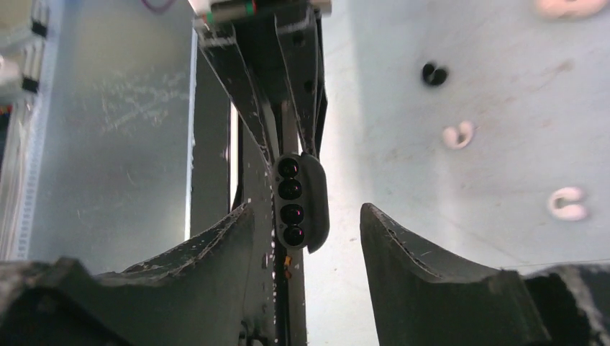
Input: Which is nearest the camera out of the spot at (85, 125) and the spot at (306, 261)?
A. the spot at (306, 261) B. the spot at (85, 125)
Output: A.
Input: What distance is the spot at (304, 290) from the camera at?
A. 6 inches B. 9 inches C. 13 inches
Output: C.
Input: Tell me the distance between the camera and the spot at (464, 244).
A. 11 inches B. 3 inches C. 6 inches
Output: A.
Input: The spot at (174, 318) and the spot at (193, 254): which is further from the camera?
A. the spot at (193, 254) B. the spot at (174, 318)
Output: A.
